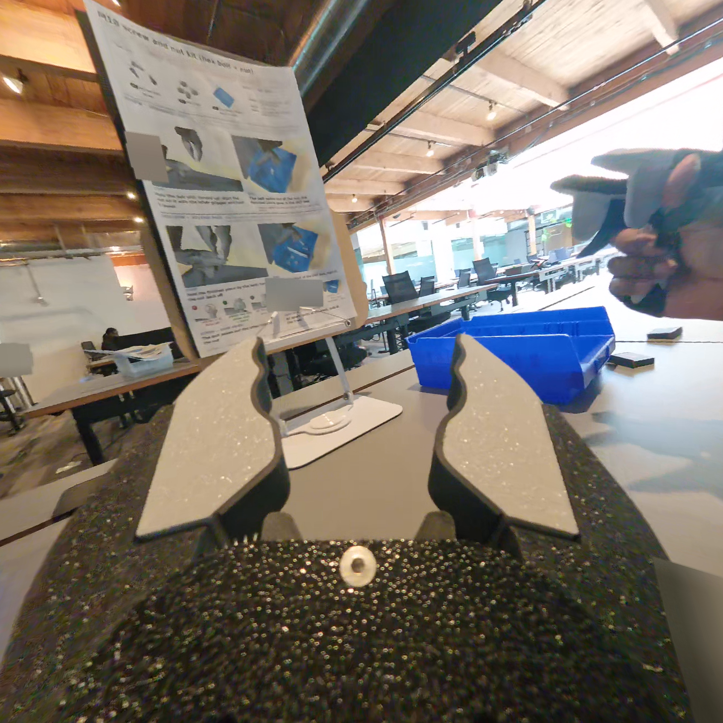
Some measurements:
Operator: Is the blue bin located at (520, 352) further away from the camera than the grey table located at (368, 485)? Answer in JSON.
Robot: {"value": true}
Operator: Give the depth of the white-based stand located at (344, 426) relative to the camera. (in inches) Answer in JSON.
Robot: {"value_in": 19}
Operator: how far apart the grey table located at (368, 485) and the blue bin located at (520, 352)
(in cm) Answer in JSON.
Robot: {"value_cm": 29}
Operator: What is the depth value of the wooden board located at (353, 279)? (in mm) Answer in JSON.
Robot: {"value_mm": 591}
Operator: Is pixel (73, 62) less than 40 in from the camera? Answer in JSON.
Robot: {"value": false}
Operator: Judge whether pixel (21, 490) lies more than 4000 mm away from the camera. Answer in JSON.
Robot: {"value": false}
